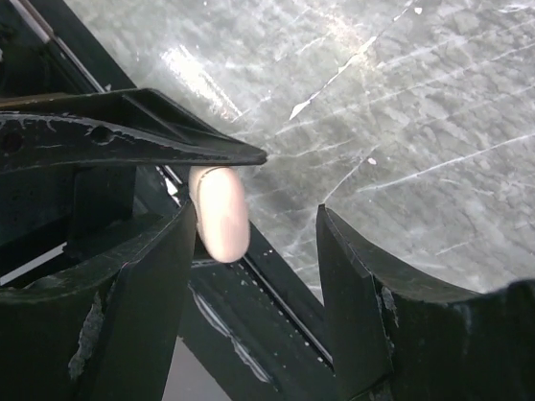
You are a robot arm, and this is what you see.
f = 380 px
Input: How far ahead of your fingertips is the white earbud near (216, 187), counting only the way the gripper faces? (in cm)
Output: Roughly 2.8 cm.
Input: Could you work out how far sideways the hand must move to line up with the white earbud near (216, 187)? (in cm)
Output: Left: 1.9 cm.
